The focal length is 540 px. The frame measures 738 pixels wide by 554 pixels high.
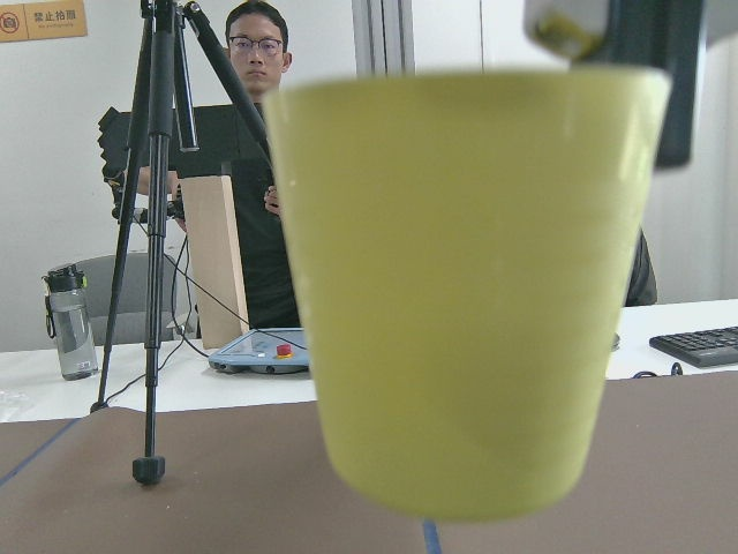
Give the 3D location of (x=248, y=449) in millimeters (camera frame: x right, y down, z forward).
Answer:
(-122, 171, 542)

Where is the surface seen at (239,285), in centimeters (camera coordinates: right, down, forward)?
(-31.0, 1.3, 127.7)

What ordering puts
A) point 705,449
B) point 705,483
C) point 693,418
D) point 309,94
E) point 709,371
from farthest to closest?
1. point 709,371
2. point 693,418
3. point 705,449
4. point 705,483
5. point 309,94

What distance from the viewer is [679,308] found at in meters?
1.307

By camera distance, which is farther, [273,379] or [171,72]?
[273,379]

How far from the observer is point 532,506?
17.3cm

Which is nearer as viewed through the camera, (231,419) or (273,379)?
(231,419)

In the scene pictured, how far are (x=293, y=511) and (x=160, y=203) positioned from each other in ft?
1.055

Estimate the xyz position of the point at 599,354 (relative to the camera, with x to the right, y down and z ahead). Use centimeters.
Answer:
(7.1, 2.3, 16.6)

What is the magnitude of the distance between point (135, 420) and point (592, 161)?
624mm

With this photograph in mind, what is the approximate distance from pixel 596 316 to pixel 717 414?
0.495 m

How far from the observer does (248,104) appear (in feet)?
2.274

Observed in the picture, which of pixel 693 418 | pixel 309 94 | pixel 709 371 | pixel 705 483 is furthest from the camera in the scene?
pixel 709 371

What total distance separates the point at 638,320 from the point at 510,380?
4.018ft

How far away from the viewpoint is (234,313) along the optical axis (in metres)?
1.252

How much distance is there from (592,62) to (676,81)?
33 millimetres

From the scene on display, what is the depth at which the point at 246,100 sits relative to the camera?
691 millimetres

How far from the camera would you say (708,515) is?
1.289 feet

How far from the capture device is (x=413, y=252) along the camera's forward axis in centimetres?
14.5

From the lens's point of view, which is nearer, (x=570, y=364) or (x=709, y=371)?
(x=570, y=364)

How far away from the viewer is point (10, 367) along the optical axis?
1.234m

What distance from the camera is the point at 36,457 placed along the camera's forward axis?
1.834ft

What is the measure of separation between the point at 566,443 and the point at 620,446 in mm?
379
